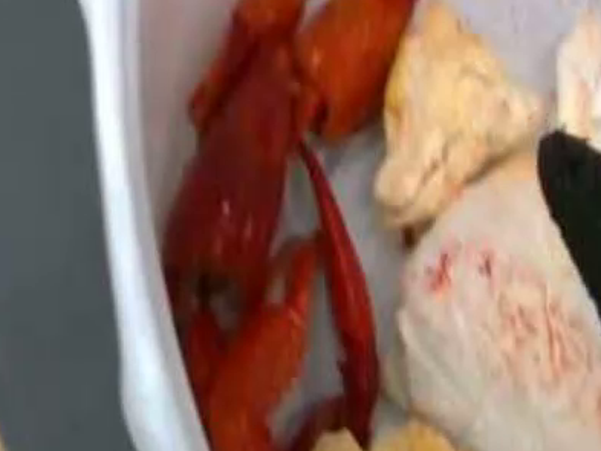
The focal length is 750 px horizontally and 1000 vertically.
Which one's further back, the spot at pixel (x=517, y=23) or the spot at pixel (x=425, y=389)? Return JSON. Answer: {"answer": "spot at pixel (x=517, y=23)"}
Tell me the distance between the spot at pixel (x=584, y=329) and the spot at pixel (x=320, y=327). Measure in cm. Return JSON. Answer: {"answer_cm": 6.2}
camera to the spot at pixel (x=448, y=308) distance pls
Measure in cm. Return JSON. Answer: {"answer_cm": 18.9}
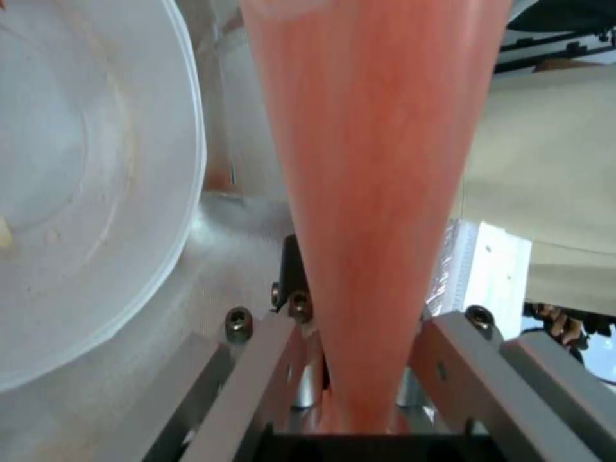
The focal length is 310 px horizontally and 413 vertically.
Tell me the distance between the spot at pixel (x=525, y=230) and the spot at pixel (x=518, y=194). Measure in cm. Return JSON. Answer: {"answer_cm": 4.4}
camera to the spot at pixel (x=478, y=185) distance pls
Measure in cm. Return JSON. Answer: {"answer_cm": 51.3}
